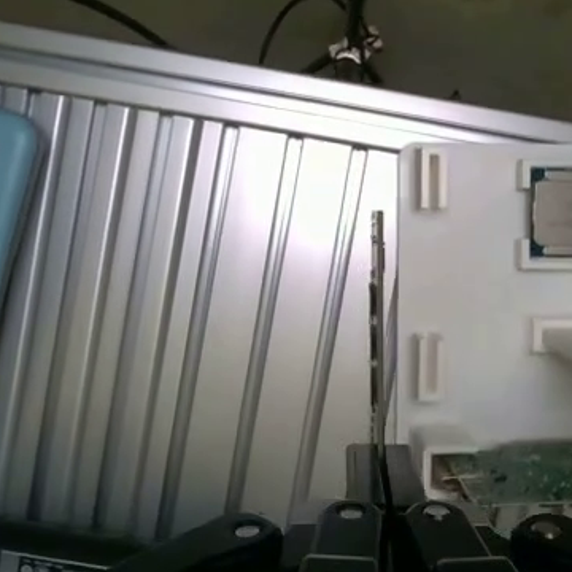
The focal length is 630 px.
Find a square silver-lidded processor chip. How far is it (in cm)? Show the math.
Location: (569, 197)
Endpoints: (568, 169), (568, 256)
Apparent size = 256 - 169 = 87 px
Real size ≈ 5.1 cm
Distance = focal length * real size / apparent size = 630 * 5.1 / 87 = 36.9 cm
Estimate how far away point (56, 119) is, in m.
0.377
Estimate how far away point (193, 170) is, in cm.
38.1
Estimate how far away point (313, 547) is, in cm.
9.8
